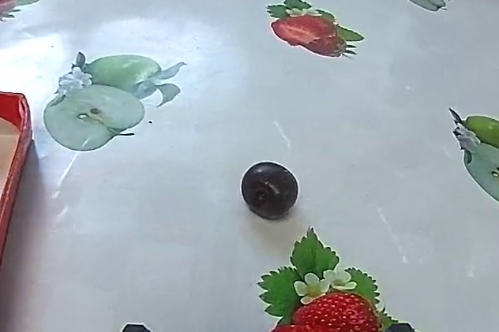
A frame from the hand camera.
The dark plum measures 28 mm across.
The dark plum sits 232 mm from the camera.
